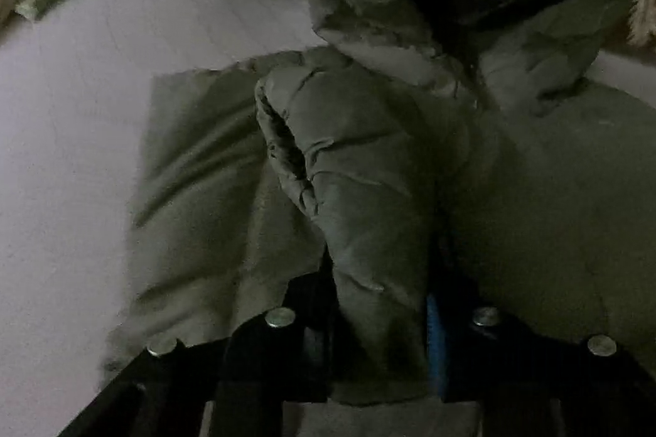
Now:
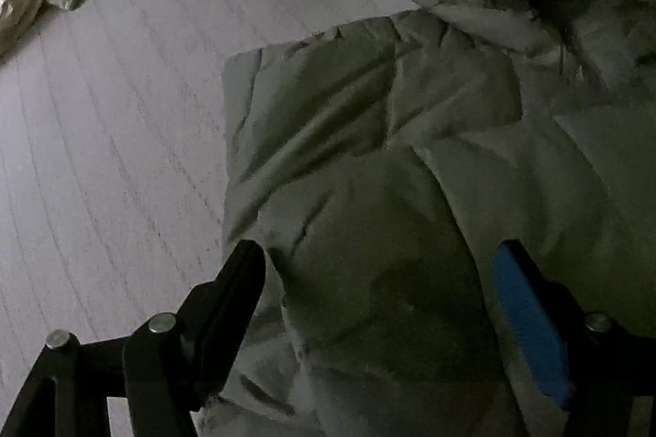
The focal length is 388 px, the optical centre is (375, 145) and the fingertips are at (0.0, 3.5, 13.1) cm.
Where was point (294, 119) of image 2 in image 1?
[191, 135]
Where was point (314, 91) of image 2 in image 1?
[213, 111]
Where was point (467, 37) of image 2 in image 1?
[368, 71]
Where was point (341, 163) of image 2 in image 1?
[225, 174]
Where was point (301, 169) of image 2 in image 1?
[189, 179]
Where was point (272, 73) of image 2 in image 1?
[181, 93]
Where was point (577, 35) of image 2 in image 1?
[482, 71]
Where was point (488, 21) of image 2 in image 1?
[387, 57]
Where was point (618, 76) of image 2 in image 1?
[517, 108]
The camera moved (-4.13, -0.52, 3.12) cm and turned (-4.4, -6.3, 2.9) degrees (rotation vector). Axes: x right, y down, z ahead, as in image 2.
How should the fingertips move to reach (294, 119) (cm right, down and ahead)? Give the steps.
Same point in image 1: (191, 135)
Lens distortion: too large to triangulate
Depth by eye ≈ 16.5 cm
Right of the camera = (x − centre x) × depth / focal length = (294 − 375) × 16.5 / 388 = -3.4 cm
Down from the camera = (y − centre y) × depth / focal length = (119 − 145) × 16.5 / 388 = -1.1 cm
From the fingertips = (right, down, depth) − fingertips = (-3.4, -1.1, 16.5) − (0.0, 3.5, 13.1) = (-3.4, -4.6, 3.4) cm
Between the fingers? no
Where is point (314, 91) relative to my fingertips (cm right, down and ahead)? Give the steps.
Same point in image 1: (213, 111)
Lens distortion: too large to triangulate
Depth by eye ≈ 17.1 cm
Right of the camera = (x − centre x) × depth / focal length = (314 − 375) × 17.1 / 388 = -2.7 cm
Down from the camera = (y − centre y) × depth / focal length = (91 − 145) × 17.1 / 388 = -2.4 cm
From the fingertips = (right, down, depth) − fingertips = (-2.7, -2.4, 17.1) − (0.0, 3.5, 13.1) = (-2.7, -5.9, 4.0) cm
Between the fingers? no
